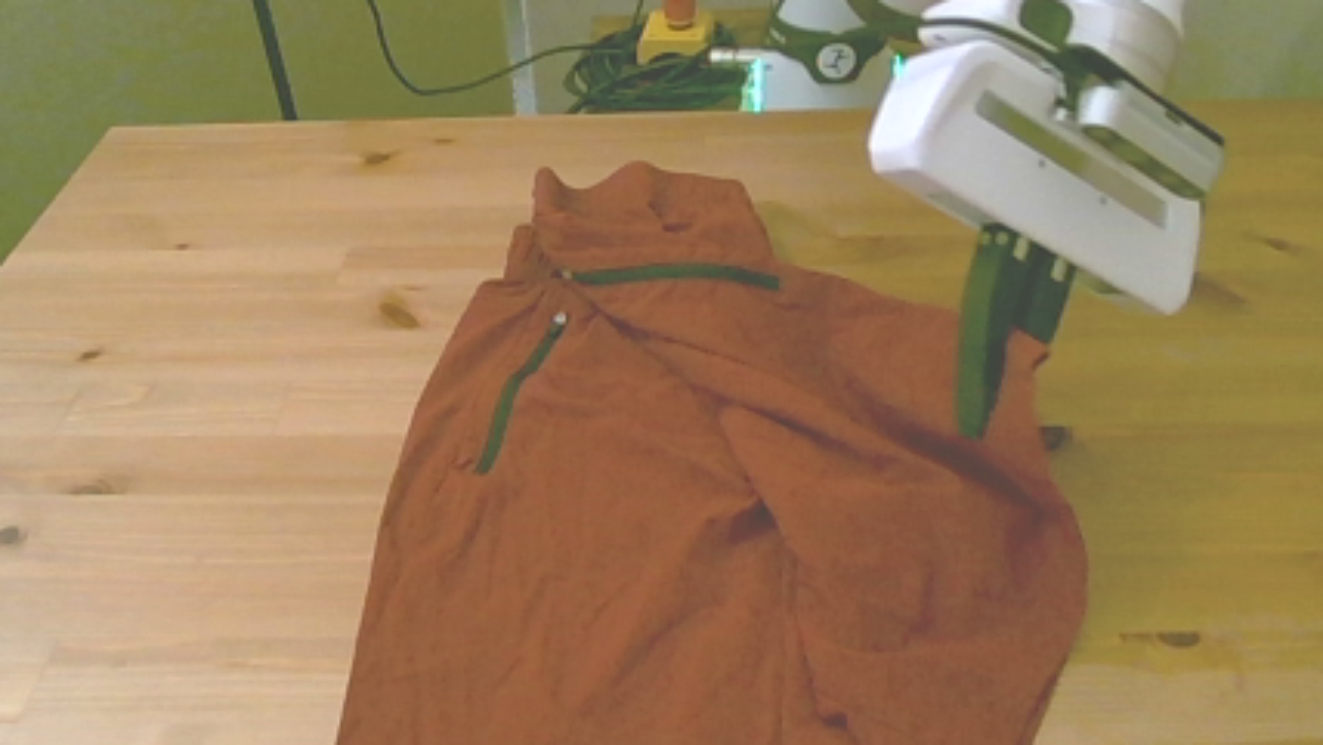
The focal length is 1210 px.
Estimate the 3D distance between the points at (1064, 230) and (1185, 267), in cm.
8.3
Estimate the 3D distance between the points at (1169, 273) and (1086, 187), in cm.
6.9
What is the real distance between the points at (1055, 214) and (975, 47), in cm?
9.3
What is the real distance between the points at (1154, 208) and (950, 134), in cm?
13.6
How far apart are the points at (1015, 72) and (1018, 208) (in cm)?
6.4
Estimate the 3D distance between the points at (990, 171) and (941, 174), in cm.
2.8
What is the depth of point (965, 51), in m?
0.559
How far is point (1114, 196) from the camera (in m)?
0.603
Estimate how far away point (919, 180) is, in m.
0.569
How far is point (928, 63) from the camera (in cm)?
55.6
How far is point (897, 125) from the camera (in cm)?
55.0
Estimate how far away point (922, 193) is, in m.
0.588
